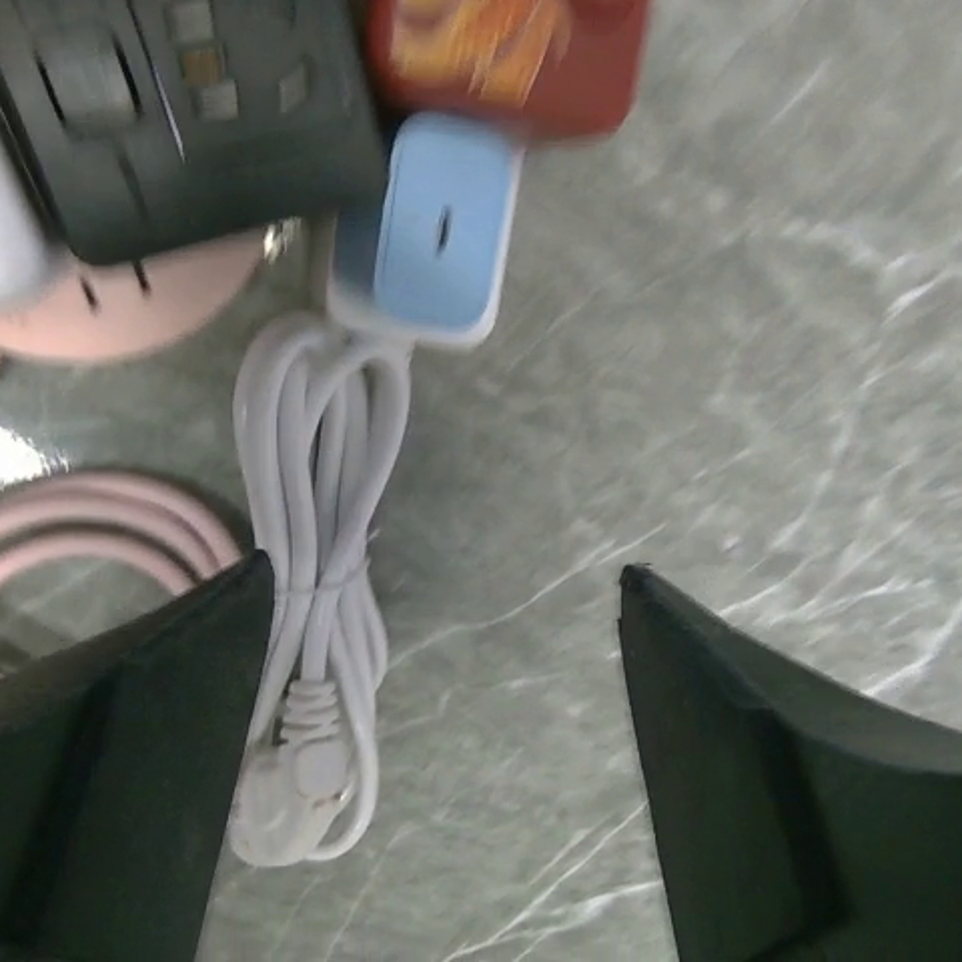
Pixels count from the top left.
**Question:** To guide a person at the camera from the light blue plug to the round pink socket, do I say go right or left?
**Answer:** left

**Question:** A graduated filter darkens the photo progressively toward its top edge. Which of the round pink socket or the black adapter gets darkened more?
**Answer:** the black adapter

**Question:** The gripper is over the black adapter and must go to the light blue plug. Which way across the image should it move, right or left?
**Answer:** right

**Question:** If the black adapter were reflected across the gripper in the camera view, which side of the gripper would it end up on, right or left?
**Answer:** right

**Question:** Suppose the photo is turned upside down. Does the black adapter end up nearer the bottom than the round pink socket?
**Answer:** yes

